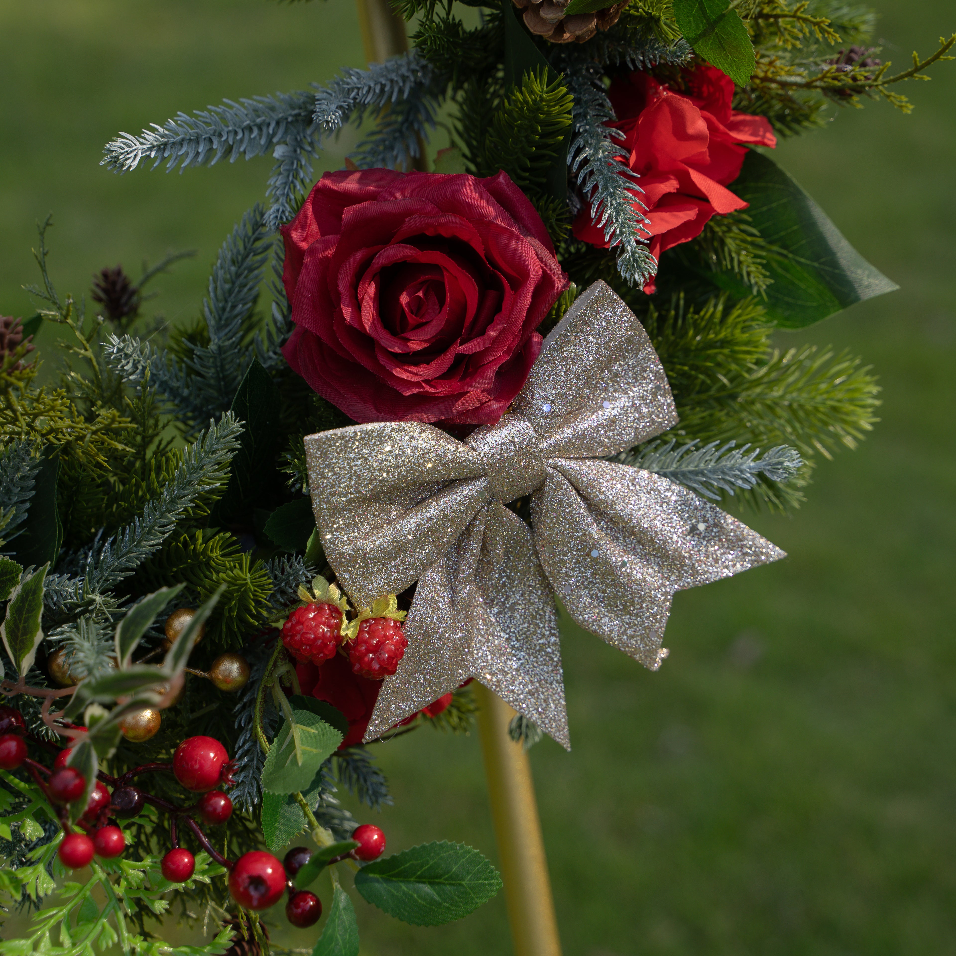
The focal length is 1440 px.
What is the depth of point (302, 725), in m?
0.408
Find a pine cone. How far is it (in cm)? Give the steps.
Pixel: (116, 294)
Edge pixels: (101, 268), (130, 318)
Size in the image = sqrt((130 - 101)**2 + (318 - 268)**2) = 58 px
Physical size ~ 2.1 cm
Depth = focal length * physical size / size in the image = 1440 * 2.1 / 58 = 52.1 cm
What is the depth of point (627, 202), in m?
0.432
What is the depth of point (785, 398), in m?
0.507
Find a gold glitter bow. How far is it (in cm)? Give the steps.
Pixel: (504, 557)
Edge pixels: (355, 603), (676, 420)
Size in the image = sqrt((676 - 355)**2 + (603 - 420)**2) = 369 px
Physical size ~ 11.3 cm
Depth = focal length * physical size / size in the image = 1440 * 11.3 / 369 = 44.1 cm
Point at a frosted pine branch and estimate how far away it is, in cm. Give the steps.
Pixel: (715, 465)
Edge pixels: (616, 459), (801, 466)
Size in the image = sqrt((801 - 616)**2 + (466 - 459)**2) = 185 px
Physical size ~ 5.9 cm
Depth = focal length * physical size / size in the image = 1440 * 5.9 / 185 = 45.9 cm
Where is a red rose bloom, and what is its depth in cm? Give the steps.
Pixel: (418, 293)
Edge pixels: (284, 280), (554, 303)
Size in the image = sqrt((554 - 284)**2 + (303 - 280)**2) = 271 px
Physical size ~ 7.9 cm
Depth = focal length * physical size / size in the image = 1440 * 7.9 / 271 = 42.0 cm
